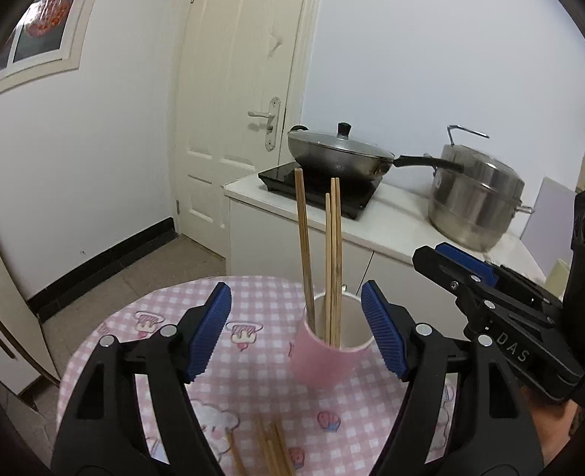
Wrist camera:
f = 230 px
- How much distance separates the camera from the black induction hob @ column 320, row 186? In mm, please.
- 553 millimetres
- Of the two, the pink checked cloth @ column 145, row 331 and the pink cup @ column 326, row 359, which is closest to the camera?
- the pink cup
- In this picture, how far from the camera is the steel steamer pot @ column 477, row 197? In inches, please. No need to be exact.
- 16 inches
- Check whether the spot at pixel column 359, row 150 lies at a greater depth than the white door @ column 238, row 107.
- no
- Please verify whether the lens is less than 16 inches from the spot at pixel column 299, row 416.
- yes
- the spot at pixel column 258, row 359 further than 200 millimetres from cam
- yes
